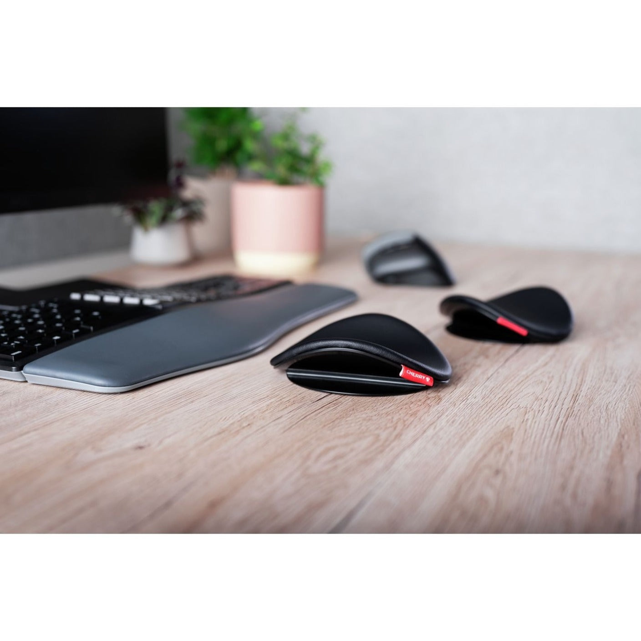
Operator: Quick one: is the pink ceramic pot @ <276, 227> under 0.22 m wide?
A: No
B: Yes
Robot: B: Yes
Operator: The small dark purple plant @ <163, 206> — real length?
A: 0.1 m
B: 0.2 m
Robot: A: 0.1 m
